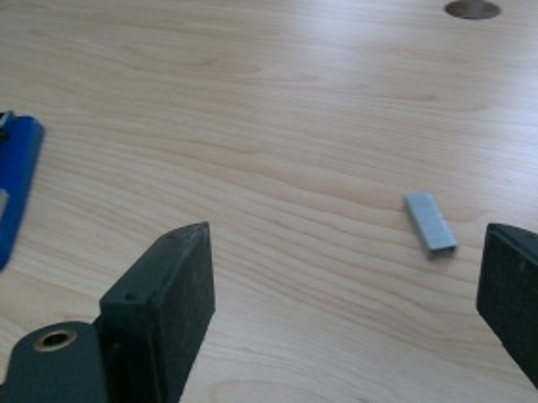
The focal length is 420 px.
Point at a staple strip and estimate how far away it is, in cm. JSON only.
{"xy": [432, 222], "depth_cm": 19.0}
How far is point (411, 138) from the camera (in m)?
0.248
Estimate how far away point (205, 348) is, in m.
0.164
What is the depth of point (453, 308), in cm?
16.9
